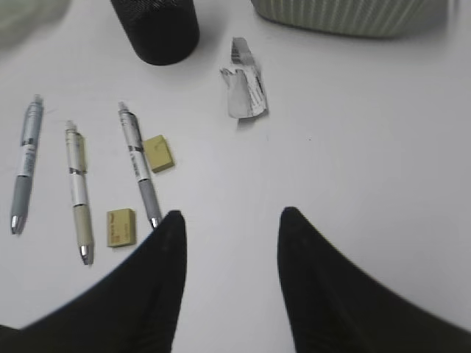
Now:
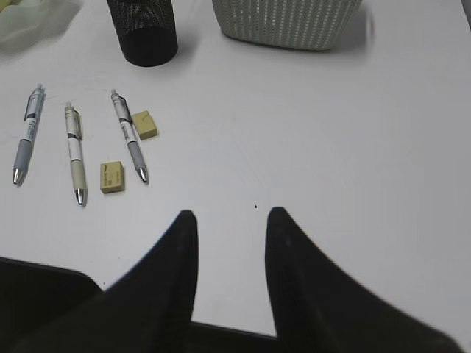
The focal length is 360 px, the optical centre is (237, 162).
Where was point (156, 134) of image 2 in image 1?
[172, 165]
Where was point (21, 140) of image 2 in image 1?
[18, 177]
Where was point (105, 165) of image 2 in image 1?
[112, 214]
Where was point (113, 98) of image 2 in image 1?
[121, 115]
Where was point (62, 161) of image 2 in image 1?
[65, 202]
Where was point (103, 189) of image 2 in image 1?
[110, 246]
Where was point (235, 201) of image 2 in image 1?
[266, 267]
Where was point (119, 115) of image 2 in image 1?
[128, 142]
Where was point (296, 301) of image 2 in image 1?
on the gripper
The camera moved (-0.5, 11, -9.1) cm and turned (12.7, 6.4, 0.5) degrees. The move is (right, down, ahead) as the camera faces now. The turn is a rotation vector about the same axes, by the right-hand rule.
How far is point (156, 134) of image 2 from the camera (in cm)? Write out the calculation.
Match in image 1: (172, 165)
Lens distortion: small
With the camera's turn undone = (172, 165) rotated by (-12.7, -6.4, -0.5) degrees = (127, 248)
Parallax in y = 248 − 134 = 114 px
Pixels from centre = 248 − 162 = 86 px
Depth = (focal length × move down − pixels from centre × move ahead) / parallax = (360 × 11 − 86 × (-9.1)) / 114 = (3960 − (-782.6)) / 114 = 4742.6 / 114 = 41.6 cm
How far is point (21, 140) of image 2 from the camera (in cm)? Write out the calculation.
Match in image 1: (18, 177)
Lens distortion: small
With the camera's turn undone = (18, 177) rotated by (-12.7, -6.4, -0.5) degrees = (-51, 266)
Parallax in y = 266 − 140 = 126 px
Pixels from centre = 266 − 162 = 104 px
Depth = (focal length × move down − pixels from centre × move ahead) / parallax = (360 × 11 − 104 × (-9.1)) / 126 = (3960 − (-946.4)) / 126 = 4906.4 / 126 = 38.9 cm
